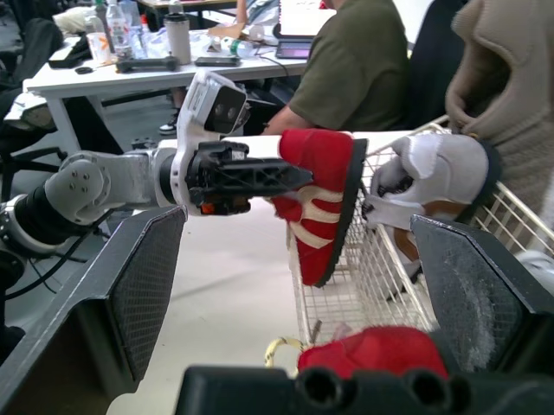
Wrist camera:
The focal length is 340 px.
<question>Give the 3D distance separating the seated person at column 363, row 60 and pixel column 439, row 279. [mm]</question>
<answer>around 832 mm</answer>
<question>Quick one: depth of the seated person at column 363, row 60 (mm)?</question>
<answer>around 809 mm</answer>
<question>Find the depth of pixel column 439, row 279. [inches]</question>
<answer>around 3.4 in</answer>
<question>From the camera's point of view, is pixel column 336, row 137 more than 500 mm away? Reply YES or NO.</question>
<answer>NO</answer>
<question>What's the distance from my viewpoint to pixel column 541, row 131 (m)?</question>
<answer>around 0.222 m</answer>
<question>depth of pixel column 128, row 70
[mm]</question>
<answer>around 1062 mm</answer>
